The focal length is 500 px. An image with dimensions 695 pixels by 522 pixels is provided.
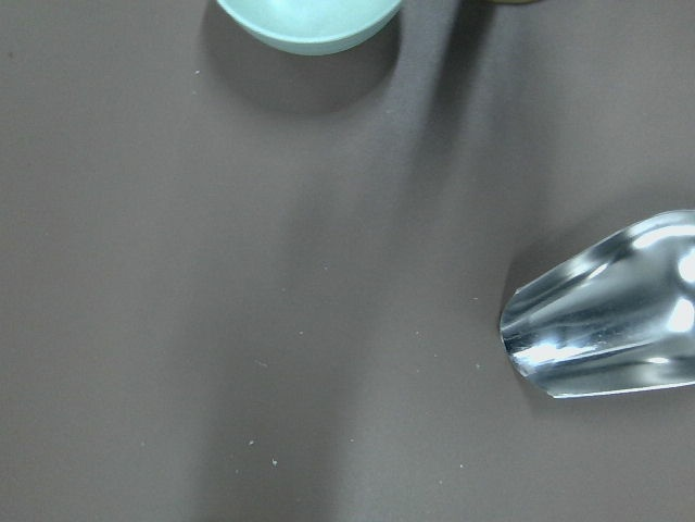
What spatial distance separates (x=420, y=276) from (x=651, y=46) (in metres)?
0.215

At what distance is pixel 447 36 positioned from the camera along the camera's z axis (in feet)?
1.101

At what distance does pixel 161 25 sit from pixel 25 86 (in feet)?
0.337

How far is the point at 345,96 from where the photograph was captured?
1.101 ft

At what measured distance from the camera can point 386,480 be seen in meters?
0.316

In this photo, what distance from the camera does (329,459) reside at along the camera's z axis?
31.8 cm

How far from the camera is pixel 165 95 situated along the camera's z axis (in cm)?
34.0

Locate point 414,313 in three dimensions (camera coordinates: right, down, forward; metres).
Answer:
(0.042, 0.035, 0.323)

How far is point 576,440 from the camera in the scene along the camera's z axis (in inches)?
12.33

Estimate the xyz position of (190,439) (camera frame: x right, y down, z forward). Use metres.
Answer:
(-0.102, 0.116, 0.323)

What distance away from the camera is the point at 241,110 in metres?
0.338

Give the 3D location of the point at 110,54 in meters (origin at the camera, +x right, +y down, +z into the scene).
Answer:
(-0.164, -0.140, 0.344)

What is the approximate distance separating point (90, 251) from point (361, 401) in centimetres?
20.4

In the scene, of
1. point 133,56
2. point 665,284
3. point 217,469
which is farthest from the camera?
point 133,56

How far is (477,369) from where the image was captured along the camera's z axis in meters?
0.319

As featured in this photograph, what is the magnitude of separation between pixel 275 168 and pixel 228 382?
0.143 metres

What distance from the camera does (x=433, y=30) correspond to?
1.103 ft

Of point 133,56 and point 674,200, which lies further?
point 133,56

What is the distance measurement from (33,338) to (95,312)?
45 millimetres

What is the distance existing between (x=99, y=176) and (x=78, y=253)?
0.176ft

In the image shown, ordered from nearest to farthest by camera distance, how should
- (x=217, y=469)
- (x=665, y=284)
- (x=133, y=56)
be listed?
(x=665, y=284) < (x=217, y=469) < (x=133, y=56)

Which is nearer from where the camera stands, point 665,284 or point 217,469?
point 665,284

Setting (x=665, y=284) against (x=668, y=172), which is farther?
(x=668, y=172)
